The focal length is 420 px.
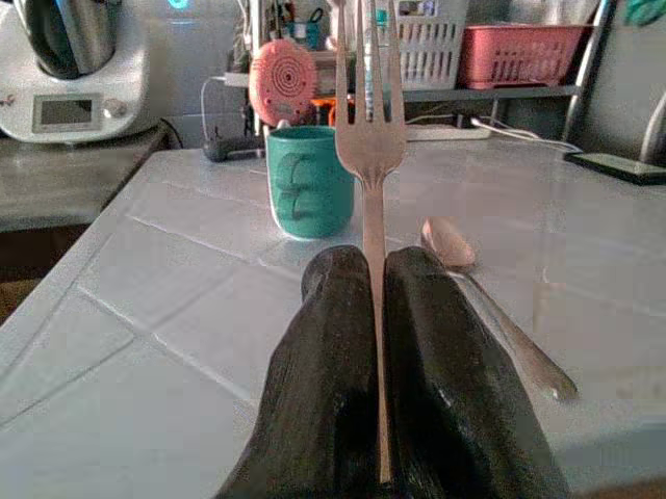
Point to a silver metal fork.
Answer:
(365, 135)

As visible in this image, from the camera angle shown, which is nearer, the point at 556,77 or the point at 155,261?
the point at 155,261

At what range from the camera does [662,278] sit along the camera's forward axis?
12.44 inches

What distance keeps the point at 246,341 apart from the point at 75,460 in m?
0.097

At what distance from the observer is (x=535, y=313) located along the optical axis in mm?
273

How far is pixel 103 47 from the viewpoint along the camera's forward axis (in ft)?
2.686

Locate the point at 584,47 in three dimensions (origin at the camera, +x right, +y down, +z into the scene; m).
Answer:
(0.522, -0.410, 0.871)

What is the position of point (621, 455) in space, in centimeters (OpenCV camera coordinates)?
(13.2, 9.6, 19.2)

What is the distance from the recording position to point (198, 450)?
18.2 cm

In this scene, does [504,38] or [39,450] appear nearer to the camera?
[39,450]

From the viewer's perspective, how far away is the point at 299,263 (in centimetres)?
33.6

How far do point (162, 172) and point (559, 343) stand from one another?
573 mm

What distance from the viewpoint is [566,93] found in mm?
897

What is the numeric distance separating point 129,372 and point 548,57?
95.4cm

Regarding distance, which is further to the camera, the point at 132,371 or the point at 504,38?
the point at 504,38

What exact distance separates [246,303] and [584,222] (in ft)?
1.108

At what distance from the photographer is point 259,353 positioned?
9.37 inches

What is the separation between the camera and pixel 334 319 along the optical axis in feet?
0.223
